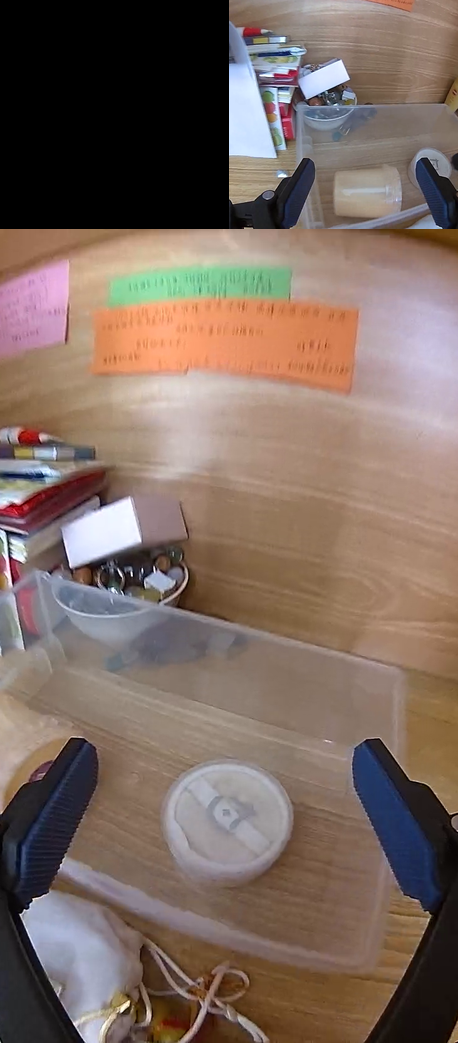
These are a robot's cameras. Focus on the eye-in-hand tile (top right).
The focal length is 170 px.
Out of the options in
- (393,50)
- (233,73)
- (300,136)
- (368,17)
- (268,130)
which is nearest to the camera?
(233,73)

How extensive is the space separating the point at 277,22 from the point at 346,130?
191 mm

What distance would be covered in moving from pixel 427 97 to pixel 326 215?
0.343m

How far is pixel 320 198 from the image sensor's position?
0.648 feet

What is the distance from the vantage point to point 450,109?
10.23 inches

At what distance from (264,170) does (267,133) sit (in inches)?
2.27

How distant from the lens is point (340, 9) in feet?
0.702

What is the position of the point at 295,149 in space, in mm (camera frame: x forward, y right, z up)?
(254, -76, -53)

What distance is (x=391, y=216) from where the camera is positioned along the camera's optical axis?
0.417ft

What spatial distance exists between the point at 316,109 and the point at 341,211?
12.8 cm

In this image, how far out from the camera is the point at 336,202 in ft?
0.500

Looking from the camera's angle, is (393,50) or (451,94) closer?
(393,50)

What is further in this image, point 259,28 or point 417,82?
point 417,82

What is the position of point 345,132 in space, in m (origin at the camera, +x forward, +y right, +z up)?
(0.262, 0.002, -0.027)

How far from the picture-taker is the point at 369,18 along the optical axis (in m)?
0.232

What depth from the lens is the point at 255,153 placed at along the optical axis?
228 mm

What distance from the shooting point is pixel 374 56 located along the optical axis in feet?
0.917

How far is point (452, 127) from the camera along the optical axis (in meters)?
0.256

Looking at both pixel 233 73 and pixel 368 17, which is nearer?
pixel 233 73

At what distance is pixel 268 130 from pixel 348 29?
18.4cm

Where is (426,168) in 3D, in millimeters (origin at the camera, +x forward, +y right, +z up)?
(89, 49, -32)

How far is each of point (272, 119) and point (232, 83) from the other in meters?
0.079

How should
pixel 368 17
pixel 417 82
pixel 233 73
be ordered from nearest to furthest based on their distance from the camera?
pixel 233 73 < pixel 368 17 < pixel 417 82
